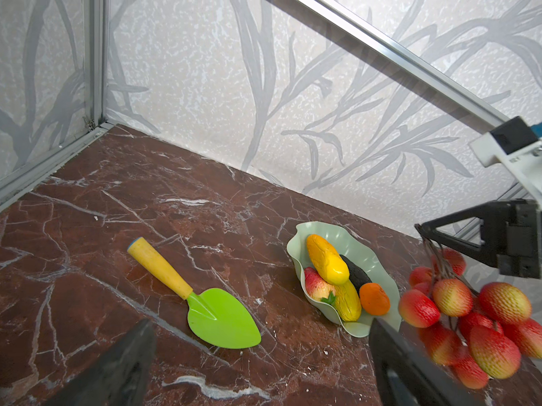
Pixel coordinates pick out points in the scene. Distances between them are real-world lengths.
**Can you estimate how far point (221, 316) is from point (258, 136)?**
447 millimetres

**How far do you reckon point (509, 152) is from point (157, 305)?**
434 millimetres

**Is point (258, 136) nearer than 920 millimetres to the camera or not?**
yep

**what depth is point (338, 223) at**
665 millimetres

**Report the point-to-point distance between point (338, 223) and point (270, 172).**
243 millimetres

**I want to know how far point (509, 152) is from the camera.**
247 millimetres

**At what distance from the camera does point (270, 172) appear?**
689 millimetres

